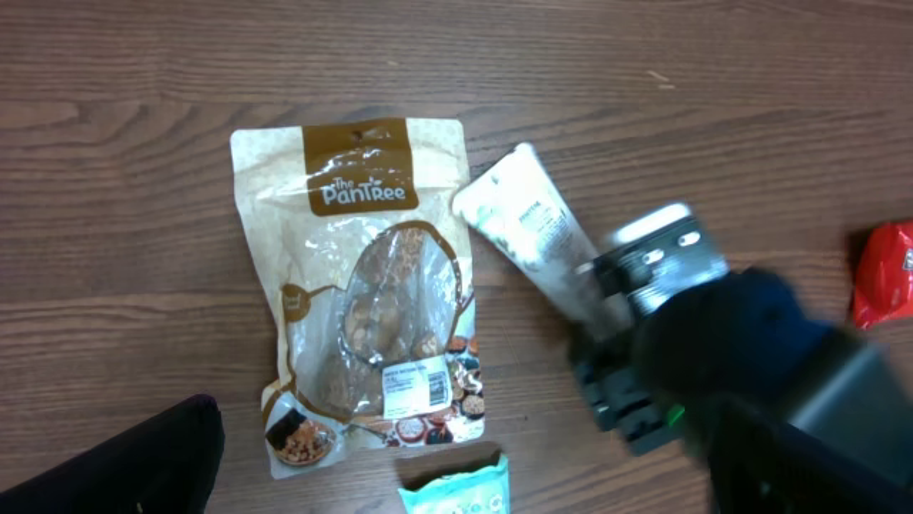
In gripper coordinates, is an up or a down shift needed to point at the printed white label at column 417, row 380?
down
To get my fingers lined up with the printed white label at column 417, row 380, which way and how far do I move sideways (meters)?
0.028 meters to the left
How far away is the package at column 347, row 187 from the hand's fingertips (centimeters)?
approximately 22.6 centimeters
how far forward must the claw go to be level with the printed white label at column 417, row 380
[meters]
approximately 0.175 meters
